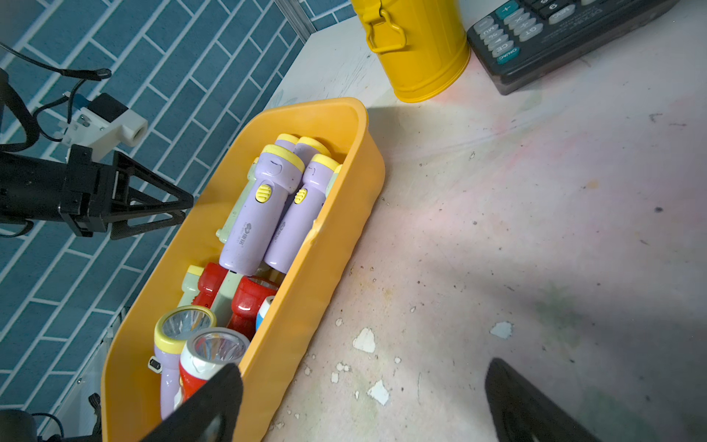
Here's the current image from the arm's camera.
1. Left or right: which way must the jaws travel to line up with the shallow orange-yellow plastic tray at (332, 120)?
To grasp the shallow orange-yellow plastic tray, the jaws have to slide left.
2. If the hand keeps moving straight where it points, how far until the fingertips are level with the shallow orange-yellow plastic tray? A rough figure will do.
Ignoring sideways offset, the shallow orange-yellow plastic tray is ahead of the fingertips along the gripper's axis by 0.22 m.
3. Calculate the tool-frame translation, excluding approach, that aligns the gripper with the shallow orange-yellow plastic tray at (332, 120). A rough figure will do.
To line the gripper up with the shallow orange-yellow plastic tray at (332, 120) in its own frame, it should move 0.03 m left and 0.07 m up.
